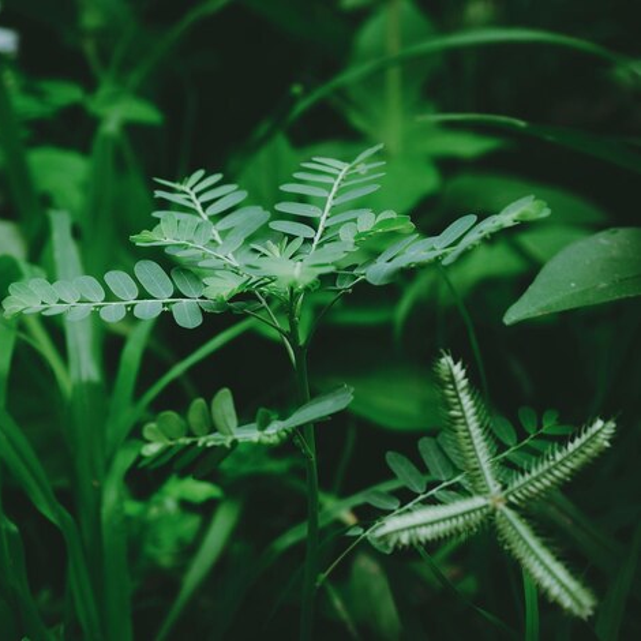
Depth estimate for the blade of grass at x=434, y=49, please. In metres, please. 0.264 metres
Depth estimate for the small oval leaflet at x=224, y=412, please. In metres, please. 0.157 metres
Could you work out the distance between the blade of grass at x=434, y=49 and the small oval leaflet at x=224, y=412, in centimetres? 15.0 centimetres
